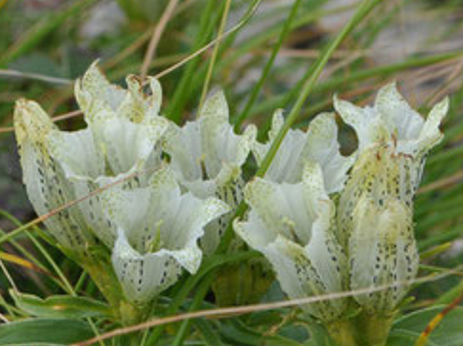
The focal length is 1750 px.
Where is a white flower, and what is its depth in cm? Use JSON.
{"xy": [109, 145], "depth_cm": 37.4}
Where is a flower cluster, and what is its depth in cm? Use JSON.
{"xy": [202, 183], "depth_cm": 37.5}
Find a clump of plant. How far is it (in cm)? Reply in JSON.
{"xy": [301, 240], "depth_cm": 37.2}
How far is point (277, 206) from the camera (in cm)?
36.8
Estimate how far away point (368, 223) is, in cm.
36.0
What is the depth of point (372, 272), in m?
0.363
